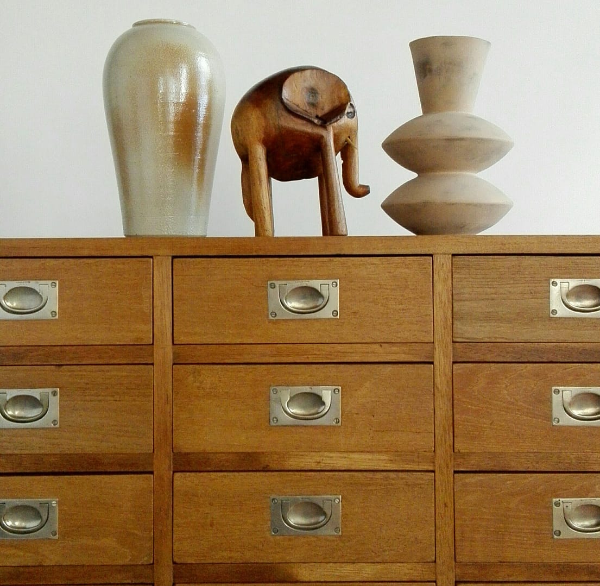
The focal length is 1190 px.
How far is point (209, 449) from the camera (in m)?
1.53
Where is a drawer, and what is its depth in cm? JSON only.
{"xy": [356, 291], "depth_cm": 152.7}
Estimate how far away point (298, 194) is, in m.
1.99
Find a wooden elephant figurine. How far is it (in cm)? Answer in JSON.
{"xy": [297, 142], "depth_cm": 162.6}
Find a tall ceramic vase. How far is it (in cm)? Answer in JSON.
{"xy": [164, 125], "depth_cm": 161.0}
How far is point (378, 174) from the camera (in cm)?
199.5
